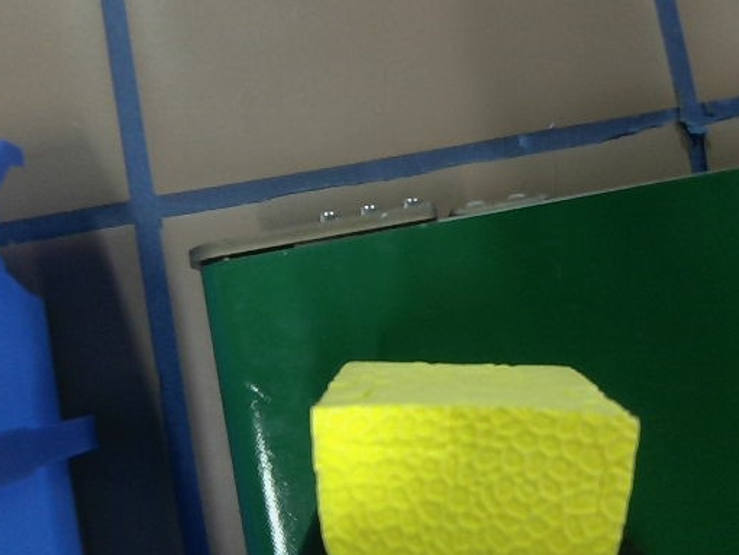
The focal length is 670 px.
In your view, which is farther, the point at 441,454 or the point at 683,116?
the point at 683,116

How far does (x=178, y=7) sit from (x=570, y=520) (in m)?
0.269

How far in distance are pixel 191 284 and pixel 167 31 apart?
0.112 meters

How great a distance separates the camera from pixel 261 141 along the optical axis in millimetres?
293

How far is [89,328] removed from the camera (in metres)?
0.285

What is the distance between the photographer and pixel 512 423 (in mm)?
125

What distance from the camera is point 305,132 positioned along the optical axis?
29.4 centimetres

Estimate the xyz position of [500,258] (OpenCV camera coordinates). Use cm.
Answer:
(4.3, -0.6, 21.7)

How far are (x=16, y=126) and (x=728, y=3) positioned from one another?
0.321 metres

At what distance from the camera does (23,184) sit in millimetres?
291

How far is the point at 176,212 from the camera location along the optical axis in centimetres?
29.0

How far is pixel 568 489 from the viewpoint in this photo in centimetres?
12.5

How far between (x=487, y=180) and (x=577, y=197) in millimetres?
76

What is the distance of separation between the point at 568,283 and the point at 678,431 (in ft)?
0.196

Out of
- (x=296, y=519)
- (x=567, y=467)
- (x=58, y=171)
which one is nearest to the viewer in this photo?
(x=567, y=467)

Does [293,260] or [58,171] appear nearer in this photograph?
[293,260]

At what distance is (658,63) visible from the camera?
29.8cm

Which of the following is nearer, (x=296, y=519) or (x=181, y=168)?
(x=296, y=519)

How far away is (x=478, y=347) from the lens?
214 mm

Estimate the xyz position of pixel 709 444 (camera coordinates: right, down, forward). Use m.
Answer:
(0.111, 0.054, 0.211)

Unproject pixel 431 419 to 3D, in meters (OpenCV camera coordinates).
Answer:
(0.012, 0.027, 0.126)

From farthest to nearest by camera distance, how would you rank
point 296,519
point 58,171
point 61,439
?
point 58,171, point 61,439, point 296,519

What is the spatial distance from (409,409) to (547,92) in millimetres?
214
